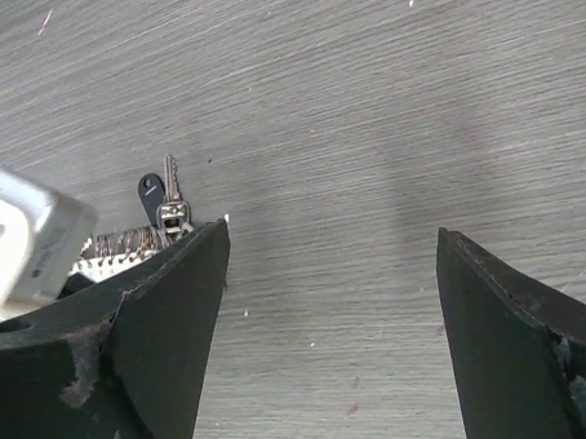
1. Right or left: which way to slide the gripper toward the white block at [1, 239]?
left
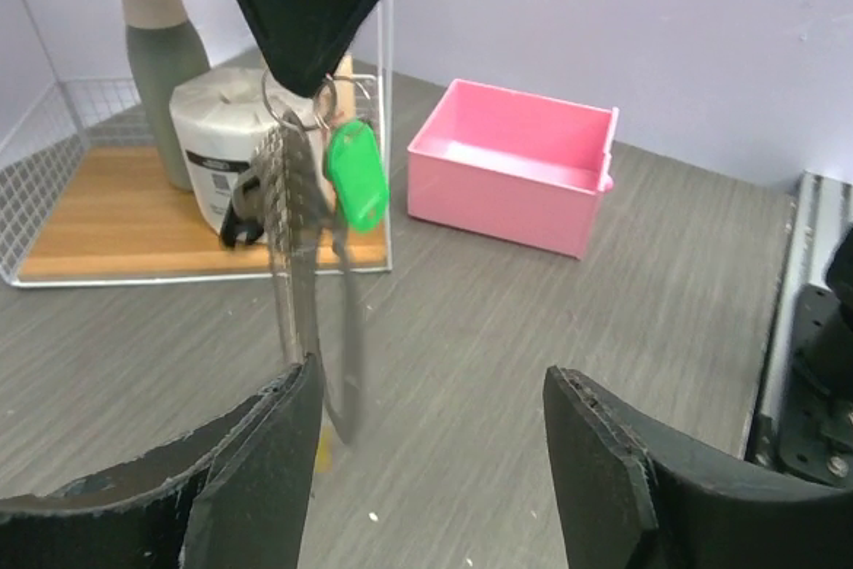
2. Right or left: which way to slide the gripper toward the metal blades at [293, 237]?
left
